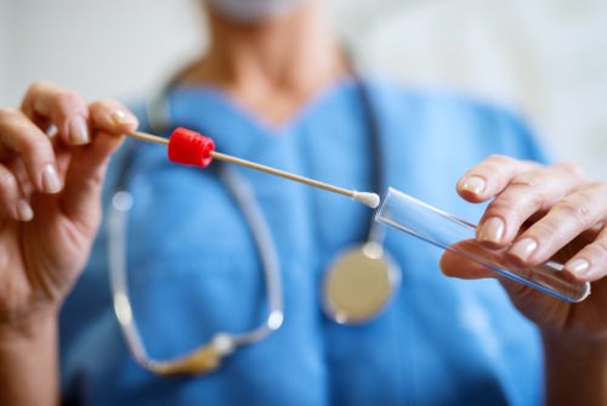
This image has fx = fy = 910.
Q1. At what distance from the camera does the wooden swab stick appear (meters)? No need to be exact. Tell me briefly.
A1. Around 0.41 meters.

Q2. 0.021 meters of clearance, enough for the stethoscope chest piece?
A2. no

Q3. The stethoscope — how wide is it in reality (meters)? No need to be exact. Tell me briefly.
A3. My estimate is 0.17 meters.

